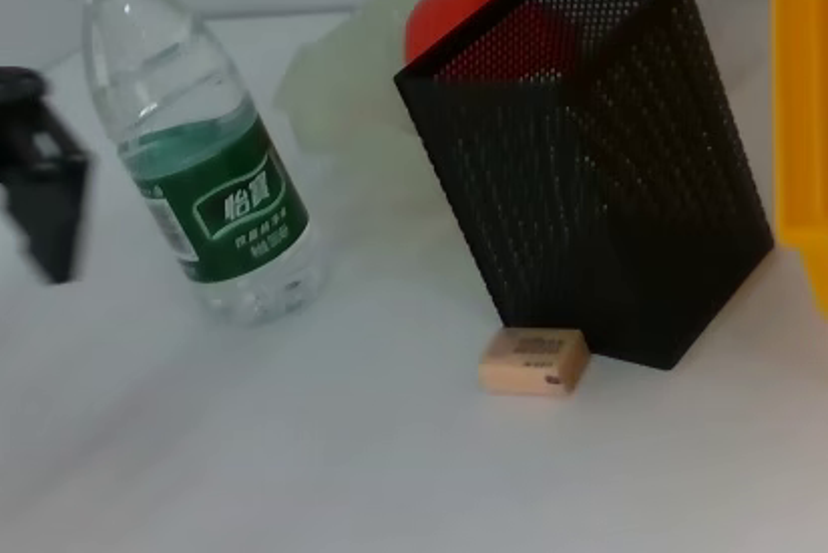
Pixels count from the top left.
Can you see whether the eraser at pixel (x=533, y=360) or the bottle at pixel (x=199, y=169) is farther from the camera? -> The bottle
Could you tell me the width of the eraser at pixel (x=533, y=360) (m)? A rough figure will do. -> About 0.02 meters
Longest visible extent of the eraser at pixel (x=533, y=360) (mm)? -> About 35 millimeters
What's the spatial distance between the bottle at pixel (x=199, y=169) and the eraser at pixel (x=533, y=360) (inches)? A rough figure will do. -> About 6 inches
